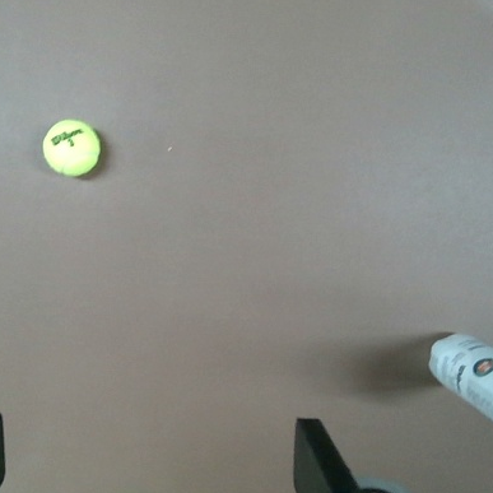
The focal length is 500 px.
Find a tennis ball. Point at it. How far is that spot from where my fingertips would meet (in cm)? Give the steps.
Where the fingertips would meet: at (150, 445), depth ≈ 16.4 cm
Tennis ball: at (70, 145), depth ≈ 59.1 cm
Forward = object depth - fingertip depth = 59.1 - 16.4 = 42.7 cm
Right of the fingertips ≈ -12.2 cm
Down from the fingertips ≈ -19.8 cm
Straight-line distance = sqrt(forward^2 + right^2 + down^2) = sqrt(42.7^2 + (-12.2)^2 + (-19.8)^2) = 48.6 cm
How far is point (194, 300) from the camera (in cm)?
67.3
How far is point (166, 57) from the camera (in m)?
0.636
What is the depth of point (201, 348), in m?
0.681
